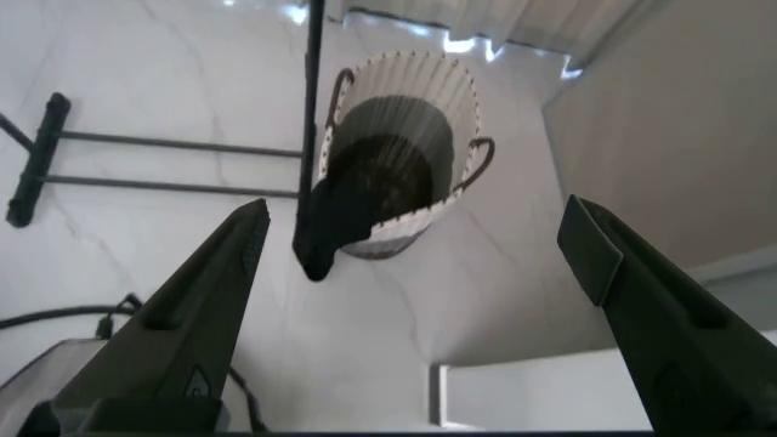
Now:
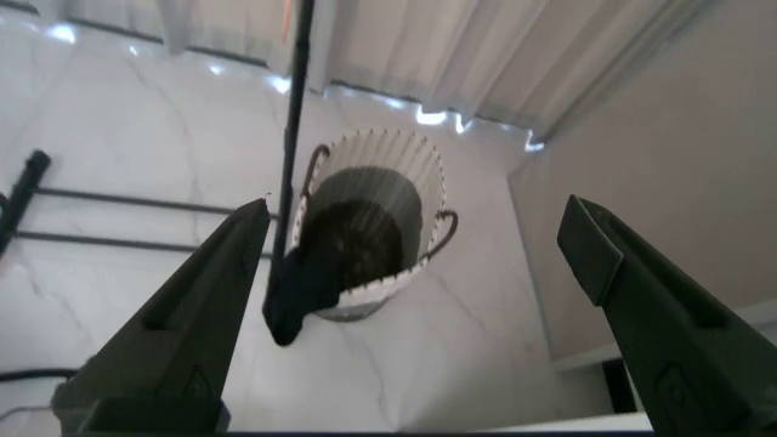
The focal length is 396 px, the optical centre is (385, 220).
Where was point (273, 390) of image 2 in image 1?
[308, 325]
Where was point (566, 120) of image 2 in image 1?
[608, 41]
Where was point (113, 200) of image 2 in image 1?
[136, 143]
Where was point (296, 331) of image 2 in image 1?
[328, 267]
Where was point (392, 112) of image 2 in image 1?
[417, 40]
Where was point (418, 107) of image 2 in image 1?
[444, 34]
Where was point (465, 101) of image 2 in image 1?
[497, 23]
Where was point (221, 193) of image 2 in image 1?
[244, 133]
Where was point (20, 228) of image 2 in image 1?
[50, 173]
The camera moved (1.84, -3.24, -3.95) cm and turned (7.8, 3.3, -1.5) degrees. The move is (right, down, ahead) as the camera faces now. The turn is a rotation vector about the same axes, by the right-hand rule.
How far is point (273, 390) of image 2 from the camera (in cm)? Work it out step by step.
Same point in image 1: (308, 325)
Lens distortion: small
Corrected for the turn = (308, 325) rotated by (-7.8, -3.3, 1.5) degrees = (276, 385)
Parallax in y = 385 - 390 = -5 px, too small to triangulate
Estimated depth ≈ 105.1 cm
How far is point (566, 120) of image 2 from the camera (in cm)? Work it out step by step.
Same point in image 1: (608, 41)
Lens distortion: small
Corrected for the turn = (608, 41) rotated by (-7.8, -3.3, 1.5) degrees = (573, 112)
Parallax in y = 112 - 120 = -8 px, too small to triangulate
Estimated depth ≈ 177.4 cm
